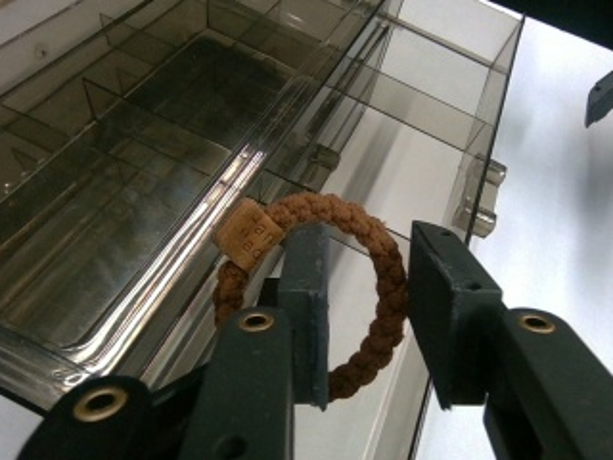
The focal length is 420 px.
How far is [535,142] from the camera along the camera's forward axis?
306 millimetres

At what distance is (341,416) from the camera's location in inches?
7.22

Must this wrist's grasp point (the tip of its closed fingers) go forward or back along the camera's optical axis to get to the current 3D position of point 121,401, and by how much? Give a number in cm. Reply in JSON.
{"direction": "back", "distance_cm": 5.8}

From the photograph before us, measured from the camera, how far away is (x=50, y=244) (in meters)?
0.202

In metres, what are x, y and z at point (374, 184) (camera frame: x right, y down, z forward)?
(0.043, -0.028, 0.259)

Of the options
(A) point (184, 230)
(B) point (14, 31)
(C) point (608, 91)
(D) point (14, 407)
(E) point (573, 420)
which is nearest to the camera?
(E) point (573, 420)

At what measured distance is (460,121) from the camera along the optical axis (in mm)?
165

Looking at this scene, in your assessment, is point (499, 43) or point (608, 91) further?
point (608, 91)

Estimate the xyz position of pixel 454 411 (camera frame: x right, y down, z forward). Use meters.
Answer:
(0.070, 0.086, 0.192)

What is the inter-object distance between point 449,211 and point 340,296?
96 mm

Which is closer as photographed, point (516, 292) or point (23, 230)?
point (23, 230)

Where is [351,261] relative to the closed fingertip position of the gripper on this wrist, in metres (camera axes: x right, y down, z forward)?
(0.008, 0.010, 0.114)

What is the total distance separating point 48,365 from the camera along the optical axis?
0.260 feet

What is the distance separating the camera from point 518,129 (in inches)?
12.24

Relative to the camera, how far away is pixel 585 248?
259 millimetres

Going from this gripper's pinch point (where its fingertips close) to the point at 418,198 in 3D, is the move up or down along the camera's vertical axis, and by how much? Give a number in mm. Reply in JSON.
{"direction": "up", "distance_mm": 27}

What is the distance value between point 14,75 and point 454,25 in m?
0.210

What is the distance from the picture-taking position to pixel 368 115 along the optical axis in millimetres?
291

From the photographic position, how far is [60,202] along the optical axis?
0.699 ft

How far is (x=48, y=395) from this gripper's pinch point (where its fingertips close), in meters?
0.076

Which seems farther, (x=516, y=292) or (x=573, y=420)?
(x=516, y=292)

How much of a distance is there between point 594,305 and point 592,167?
124 mm

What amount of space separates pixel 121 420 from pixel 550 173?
0.319 metres

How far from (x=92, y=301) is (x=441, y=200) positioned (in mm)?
200

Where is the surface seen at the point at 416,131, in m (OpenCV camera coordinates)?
(0.079, -0.070, 0.291)

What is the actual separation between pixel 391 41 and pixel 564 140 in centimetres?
17.8

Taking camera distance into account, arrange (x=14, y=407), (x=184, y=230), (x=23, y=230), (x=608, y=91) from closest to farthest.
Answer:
(x=184, y=230)
(x=14, y=407)
(x=23, y=230)
(x=608, y=91)
